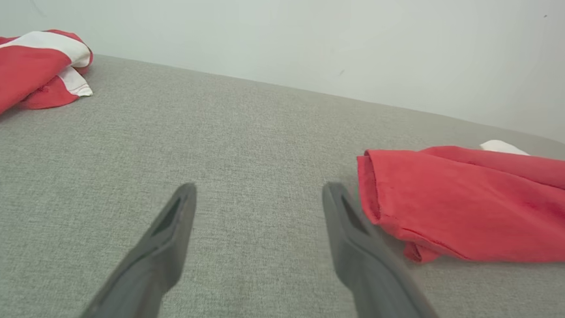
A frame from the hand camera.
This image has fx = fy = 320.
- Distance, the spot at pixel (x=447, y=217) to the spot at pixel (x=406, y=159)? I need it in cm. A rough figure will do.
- About 5 cm.
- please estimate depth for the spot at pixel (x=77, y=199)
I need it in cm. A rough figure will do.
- 21 cm.
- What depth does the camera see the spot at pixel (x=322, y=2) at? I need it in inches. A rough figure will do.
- The depth is 25 in.
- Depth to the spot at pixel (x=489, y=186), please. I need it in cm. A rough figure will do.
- I'd say 28 cm.
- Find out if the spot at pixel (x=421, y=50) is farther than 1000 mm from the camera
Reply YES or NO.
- NO.
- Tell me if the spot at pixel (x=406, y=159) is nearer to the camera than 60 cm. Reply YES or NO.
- YES.
